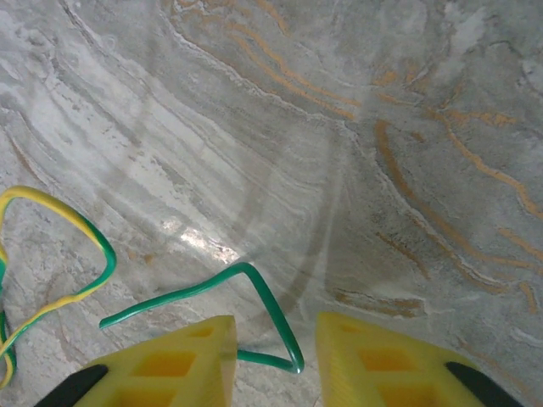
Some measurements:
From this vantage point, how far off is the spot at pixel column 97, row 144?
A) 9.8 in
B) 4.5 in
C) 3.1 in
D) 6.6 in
B
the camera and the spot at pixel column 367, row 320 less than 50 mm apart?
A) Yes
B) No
B
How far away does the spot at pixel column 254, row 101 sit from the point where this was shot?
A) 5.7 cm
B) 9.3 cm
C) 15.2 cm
B
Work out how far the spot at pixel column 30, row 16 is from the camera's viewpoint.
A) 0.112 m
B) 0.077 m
A
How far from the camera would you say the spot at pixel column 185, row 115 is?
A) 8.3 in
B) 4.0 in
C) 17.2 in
B
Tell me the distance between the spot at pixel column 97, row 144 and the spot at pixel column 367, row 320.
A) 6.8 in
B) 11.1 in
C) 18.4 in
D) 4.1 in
D
